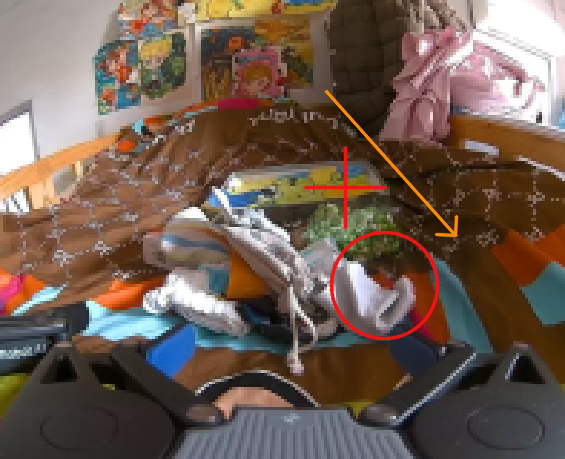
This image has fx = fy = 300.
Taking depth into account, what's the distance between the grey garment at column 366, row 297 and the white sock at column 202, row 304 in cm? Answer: 17.0 cm
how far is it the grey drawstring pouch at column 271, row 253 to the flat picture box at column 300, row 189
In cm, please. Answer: 41.9 cm
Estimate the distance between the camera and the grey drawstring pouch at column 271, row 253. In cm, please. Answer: 32.1 cm
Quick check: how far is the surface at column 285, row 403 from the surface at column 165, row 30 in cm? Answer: 159.4 cm
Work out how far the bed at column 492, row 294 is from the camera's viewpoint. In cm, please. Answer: 25.8 cm
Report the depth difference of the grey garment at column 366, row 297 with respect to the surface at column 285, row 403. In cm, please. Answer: 8.4 cm
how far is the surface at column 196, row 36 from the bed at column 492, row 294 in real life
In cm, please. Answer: 153.1 cm
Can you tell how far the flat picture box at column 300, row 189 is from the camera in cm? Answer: 71.8 cm
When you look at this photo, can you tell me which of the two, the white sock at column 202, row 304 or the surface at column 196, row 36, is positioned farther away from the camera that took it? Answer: the surface at column 196, row 36
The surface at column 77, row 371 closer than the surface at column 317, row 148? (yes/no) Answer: yes
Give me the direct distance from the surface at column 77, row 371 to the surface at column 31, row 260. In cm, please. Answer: 48.0 cm
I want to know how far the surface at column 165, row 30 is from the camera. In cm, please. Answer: 118.0 cm
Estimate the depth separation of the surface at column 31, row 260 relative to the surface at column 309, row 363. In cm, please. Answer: 11.6 cm
